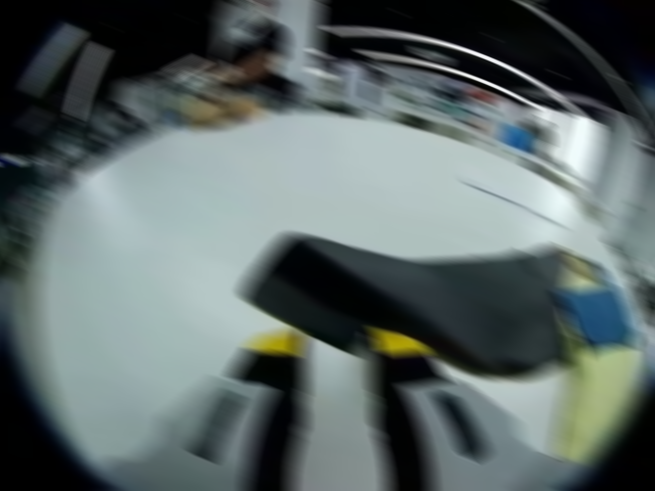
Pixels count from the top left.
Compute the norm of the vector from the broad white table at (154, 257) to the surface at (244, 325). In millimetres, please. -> 135
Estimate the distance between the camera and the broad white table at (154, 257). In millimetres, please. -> 163
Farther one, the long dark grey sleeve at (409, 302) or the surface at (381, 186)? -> surface at (381, 186)
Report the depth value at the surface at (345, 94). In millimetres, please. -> 1954
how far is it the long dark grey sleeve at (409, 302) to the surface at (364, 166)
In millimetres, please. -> 301
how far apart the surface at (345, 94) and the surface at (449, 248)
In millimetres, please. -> 2358
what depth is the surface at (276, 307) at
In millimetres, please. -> 140
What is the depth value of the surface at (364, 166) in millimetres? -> 382
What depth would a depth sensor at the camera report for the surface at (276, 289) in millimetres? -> 149
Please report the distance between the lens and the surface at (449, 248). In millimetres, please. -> 209
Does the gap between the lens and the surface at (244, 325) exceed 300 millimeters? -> No.
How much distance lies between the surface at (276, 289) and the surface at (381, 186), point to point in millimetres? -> 228
